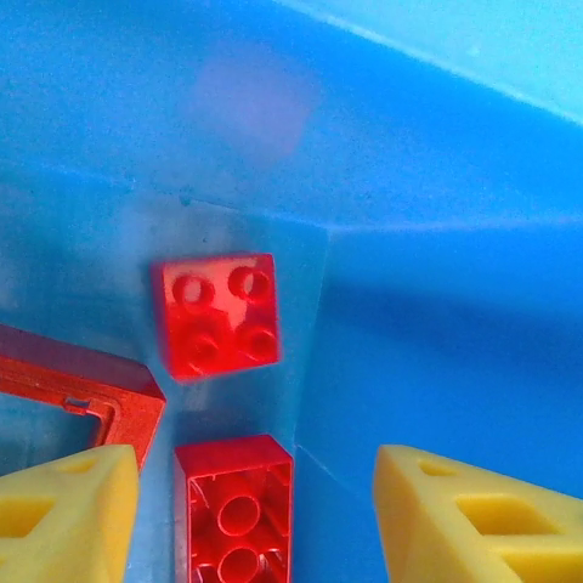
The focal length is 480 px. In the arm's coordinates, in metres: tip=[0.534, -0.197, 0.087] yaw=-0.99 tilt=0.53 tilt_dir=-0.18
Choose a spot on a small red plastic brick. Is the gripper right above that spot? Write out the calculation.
Small red plastic brick: at (233, 485)
Spot straight below the gripper: (187, 395)
Error right in the picture ≈ 0.009 m
Error up in the picture ≈ -0.023 m
Picture right, in the arm's axes = (cos(yaw), sin(yaw)) = (cos(-0.99), sin(-0.99)) = (0.549, -0.836)
Picture up, in the arm's axes = (-sin(yaw), cos(yaw)) = (0.836, 0.549)
Move = error right × picture right + error up × picture up = 0.009 × (0.549, -0.836) + (-0.023) × (0.836, 0.549) = (-0.014, -0.020) m
New position = tip + move = (0.534, -0.197) + (-0.014, -0.020) = (0.520, -0.217) m
Length of the move = √((-0.014)² + (-0.020)²) = 0.024 m
Lined up (within 0.02 m)? 0.024 ≥ 0.02, so no
